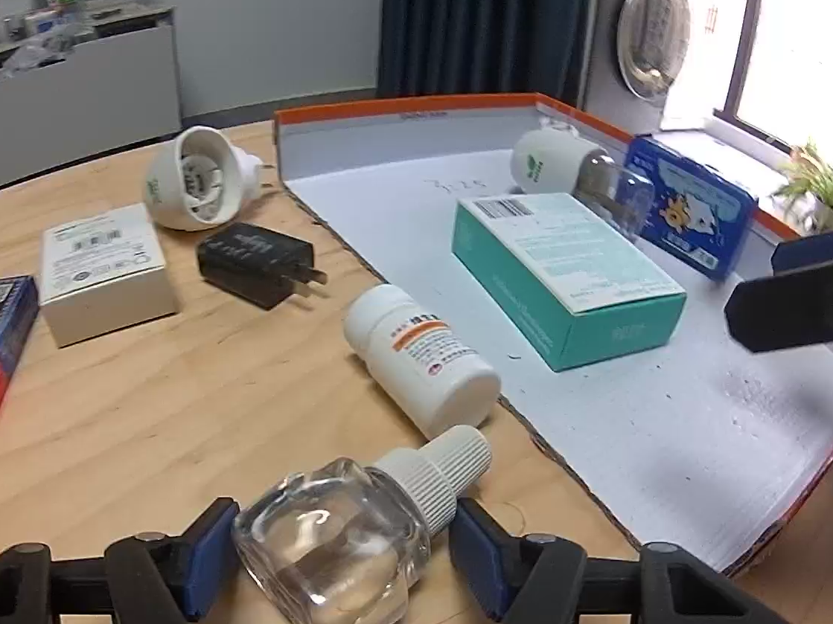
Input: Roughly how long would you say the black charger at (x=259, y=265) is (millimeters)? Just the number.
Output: 55
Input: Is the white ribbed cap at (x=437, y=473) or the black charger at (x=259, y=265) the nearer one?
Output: white ribbed cap
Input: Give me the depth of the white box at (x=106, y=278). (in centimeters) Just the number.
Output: 21.9
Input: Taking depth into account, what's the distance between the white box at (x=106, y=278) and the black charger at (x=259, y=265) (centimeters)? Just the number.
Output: 6.7
